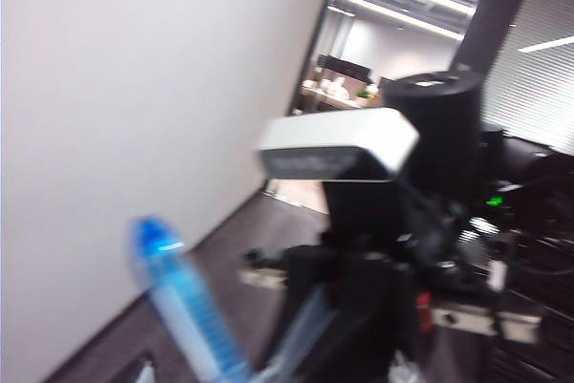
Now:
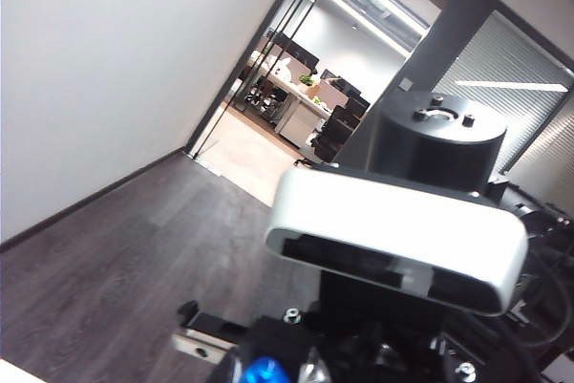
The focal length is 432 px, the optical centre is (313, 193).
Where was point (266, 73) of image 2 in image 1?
[324, 97]
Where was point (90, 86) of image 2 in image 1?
[166, 154]
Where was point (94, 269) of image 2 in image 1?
hidden
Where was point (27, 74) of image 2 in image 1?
[111, 159]
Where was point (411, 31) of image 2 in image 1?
[459, 14]
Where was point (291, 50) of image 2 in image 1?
[342, 69]
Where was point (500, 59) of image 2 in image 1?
[561, 15]
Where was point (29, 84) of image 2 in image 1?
[114, 167]
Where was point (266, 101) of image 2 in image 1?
hidden
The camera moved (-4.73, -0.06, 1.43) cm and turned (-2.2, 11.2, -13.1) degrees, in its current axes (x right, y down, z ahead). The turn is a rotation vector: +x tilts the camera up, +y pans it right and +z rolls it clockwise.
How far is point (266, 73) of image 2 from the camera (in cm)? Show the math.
In image 1: (324, 97)
Lens distortion: small
Without the rotation = (324, 97) rotated by (2.2, -11.2, 13.1) degrees = (263, 74)
Shift in x = 263 - 266 = -3 px, too small to triangulate
Depth by eye ~ 430.5 cm
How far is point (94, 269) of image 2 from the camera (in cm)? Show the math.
In image 1: hidden, so can't triangulate
Depth by eye ~ 176.3 cm
